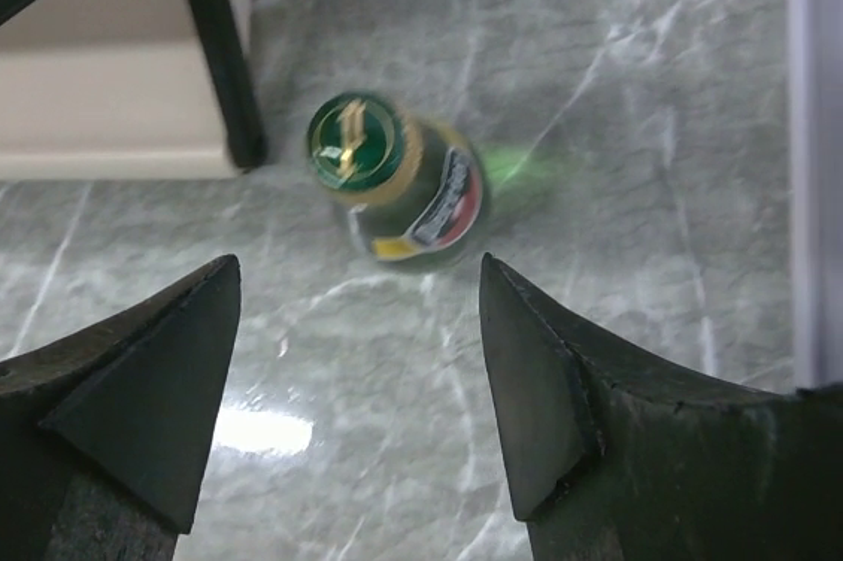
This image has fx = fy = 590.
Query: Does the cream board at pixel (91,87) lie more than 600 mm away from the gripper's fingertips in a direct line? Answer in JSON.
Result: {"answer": false}
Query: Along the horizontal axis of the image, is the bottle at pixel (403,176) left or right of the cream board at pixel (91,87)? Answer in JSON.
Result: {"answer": "right"}
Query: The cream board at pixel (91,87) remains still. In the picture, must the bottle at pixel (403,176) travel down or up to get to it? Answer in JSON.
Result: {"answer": "up"}
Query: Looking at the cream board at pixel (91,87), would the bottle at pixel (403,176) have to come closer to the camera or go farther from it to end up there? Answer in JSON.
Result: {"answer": "farther"}
